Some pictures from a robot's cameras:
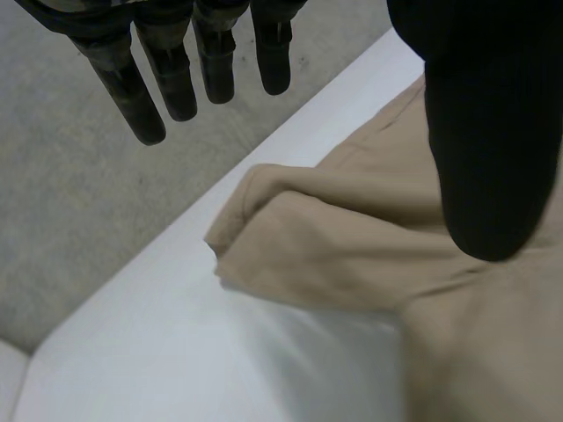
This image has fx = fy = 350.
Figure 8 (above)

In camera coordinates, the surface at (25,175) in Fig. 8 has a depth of 564 millimetres.
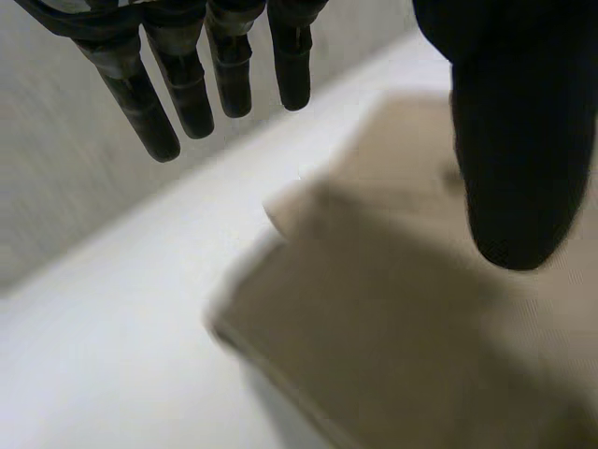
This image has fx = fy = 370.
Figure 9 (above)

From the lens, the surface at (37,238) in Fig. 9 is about 591 millimetres away.
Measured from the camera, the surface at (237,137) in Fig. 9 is 663 millimetres away.
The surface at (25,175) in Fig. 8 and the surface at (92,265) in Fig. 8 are 191 millimetres apart.
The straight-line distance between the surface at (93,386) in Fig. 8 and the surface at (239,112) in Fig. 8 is 528 millimetres.
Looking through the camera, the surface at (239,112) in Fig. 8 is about 705 millimetres away.
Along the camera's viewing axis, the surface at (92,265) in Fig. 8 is 641 millimetres out.
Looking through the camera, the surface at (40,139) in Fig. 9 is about 549 millimetres away.
